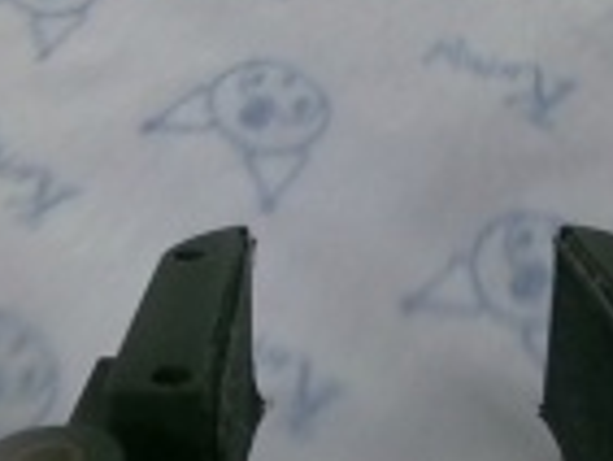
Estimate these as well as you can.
what depth is point x=554, y=23 at
Options: 49 millimeters | 166 millimeters | 90 millimeters | 306 millimeters
166 millimeters
what depth is point x=480, y=432 at
Options: 199 millimeters | 115 millimeters
115 millimeters
what depth is point x=154, y=210 at
Options: 307 millimeters | 68 millimeters | 145 millimeters
145 millimeters
what depth is point x=136, y=115 at
Options: 86 millimeters | 46 millimeters | 304 millimeters | 162 millimeters
162 millimeters
